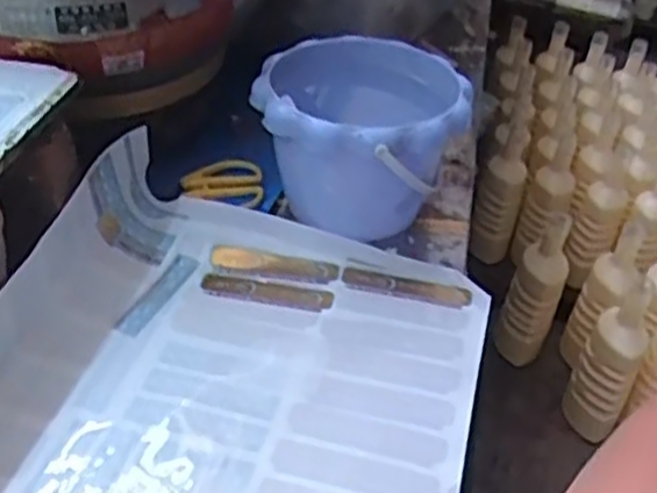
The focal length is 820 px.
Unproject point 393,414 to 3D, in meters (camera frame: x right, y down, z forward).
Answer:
(0.039, 0.101, 0.494)

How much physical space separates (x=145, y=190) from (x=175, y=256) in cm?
5.9

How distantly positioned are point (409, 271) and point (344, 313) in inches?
2.58

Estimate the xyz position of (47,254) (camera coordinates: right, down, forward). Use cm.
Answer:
(-17.9, 0.5, 52.3)

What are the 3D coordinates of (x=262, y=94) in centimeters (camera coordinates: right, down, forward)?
(-4.6, -10.5, 56.9)

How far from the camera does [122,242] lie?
1.940ft

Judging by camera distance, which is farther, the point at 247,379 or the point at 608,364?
the point at 608,364

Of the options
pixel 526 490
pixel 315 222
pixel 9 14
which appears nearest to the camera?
pixel 9 14

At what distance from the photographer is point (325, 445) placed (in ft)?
1.548

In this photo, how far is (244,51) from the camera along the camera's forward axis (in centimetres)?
70.5

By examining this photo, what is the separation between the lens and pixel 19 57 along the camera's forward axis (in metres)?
0.532

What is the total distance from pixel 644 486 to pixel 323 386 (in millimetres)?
230

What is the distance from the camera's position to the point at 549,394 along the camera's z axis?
1281 mm

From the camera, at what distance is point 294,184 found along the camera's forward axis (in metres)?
0.608

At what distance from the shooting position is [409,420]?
489 millimetres

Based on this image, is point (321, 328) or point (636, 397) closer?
point (321, 328)

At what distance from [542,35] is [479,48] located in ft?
3.396

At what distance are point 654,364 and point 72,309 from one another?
918 millimetres

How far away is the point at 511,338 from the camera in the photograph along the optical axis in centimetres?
128.6

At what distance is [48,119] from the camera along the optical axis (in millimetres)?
498

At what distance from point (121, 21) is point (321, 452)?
29.9 centimetres

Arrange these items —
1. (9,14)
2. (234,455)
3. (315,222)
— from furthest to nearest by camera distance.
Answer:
(315,222)
(9,14)
(234,455)

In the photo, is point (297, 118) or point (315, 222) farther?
point (315, 222)
